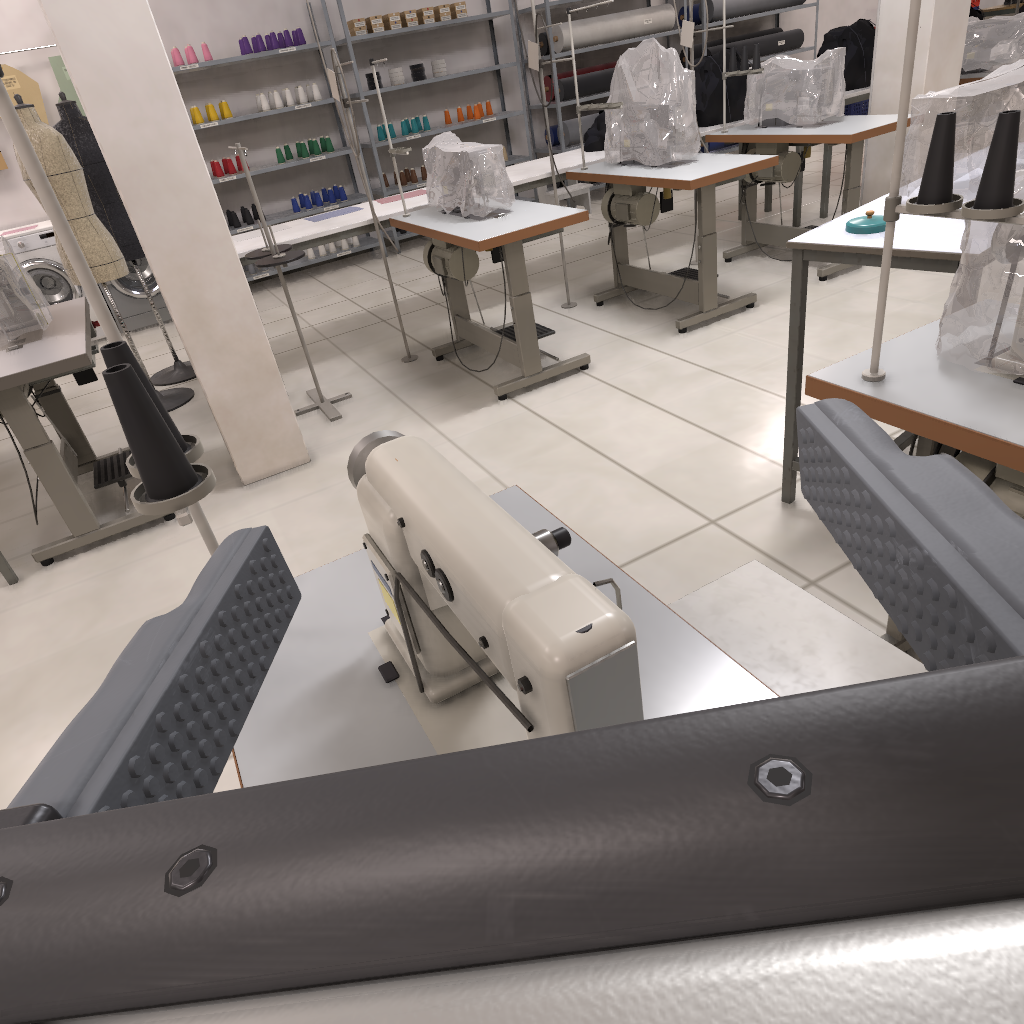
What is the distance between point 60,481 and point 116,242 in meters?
2.009

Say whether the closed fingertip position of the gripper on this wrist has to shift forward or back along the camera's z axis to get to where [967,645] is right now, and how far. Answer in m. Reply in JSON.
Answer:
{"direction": "back", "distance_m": 0.064}

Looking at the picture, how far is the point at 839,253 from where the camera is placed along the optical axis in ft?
5.964

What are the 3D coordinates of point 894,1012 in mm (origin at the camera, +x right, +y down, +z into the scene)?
(22, 28, 41)

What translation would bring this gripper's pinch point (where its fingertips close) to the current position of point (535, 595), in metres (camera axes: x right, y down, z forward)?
(0.013, 0.061, 0.370)

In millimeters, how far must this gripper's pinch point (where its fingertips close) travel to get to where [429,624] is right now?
646

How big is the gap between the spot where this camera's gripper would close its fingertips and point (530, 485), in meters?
2.528

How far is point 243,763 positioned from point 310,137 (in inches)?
259.91

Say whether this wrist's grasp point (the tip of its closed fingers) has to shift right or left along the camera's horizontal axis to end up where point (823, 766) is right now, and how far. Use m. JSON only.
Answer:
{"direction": "right", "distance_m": 0.021}

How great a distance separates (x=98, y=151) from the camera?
3.807m

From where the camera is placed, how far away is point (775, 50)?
742.1 cm

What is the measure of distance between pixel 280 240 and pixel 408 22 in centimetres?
349.2

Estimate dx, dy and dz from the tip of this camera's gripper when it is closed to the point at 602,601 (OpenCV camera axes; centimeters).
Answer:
(6.0, 6.4, 35.4)

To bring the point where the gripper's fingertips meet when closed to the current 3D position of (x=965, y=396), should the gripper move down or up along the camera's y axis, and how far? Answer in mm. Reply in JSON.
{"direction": "up", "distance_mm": 192}

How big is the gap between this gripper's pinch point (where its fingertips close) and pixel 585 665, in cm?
34.4

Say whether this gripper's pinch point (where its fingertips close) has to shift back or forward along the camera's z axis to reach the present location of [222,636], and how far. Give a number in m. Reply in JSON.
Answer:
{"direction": "back", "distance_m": 0.024}

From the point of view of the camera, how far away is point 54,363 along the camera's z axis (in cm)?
235.8

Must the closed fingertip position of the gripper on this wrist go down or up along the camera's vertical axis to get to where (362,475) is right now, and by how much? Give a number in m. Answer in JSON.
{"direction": "up", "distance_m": 0.043}

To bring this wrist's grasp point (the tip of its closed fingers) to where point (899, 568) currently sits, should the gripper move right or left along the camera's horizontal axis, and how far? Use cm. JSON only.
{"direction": "right", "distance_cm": 5.3}

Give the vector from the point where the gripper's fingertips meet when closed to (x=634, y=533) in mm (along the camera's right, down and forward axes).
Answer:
(391, 70, 2164)
